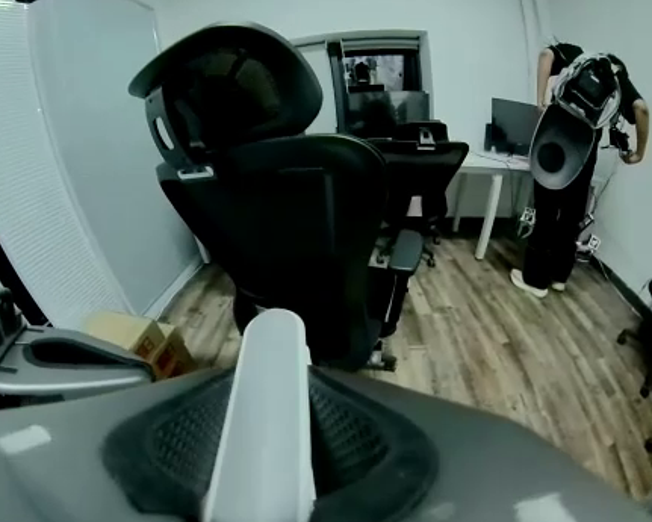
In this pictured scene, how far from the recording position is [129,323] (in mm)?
756

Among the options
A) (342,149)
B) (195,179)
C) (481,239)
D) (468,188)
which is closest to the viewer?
(342,149)

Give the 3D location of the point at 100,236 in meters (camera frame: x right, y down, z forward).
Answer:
(-1.189, -0.127, 0.849)

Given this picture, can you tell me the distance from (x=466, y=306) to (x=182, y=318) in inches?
70.42

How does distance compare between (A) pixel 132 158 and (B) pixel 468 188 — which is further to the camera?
(B) pixel 468 188

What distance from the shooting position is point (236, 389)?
83mm

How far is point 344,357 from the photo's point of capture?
1.916 ft

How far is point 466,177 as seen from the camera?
1856 mm

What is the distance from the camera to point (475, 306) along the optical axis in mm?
1315

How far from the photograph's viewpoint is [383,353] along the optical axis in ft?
3.284

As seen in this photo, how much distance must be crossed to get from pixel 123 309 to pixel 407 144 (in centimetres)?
186.5

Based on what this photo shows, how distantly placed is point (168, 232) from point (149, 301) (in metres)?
0.551

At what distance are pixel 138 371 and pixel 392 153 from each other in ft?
4.487

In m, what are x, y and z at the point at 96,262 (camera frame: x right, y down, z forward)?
(-1.189, 0.018, 0.824)

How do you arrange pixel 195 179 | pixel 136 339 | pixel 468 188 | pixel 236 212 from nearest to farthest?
pixel 195 179 → pixel 236 212 → pixel 136 339 → pixel 468 188

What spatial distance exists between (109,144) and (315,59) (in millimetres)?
1707

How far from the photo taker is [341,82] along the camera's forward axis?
1.700 m

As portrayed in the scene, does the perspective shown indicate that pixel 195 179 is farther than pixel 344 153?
Yes

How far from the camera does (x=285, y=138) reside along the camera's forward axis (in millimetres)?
249

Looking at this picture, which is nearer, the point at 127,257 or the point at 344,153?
the point at 344,153

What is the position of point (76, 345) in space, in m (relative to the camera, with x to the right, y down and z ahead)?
(-0.189, 0.071, 0.106)

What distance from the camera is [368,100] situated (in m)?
1.519

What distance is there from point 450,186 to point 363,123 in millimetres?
936
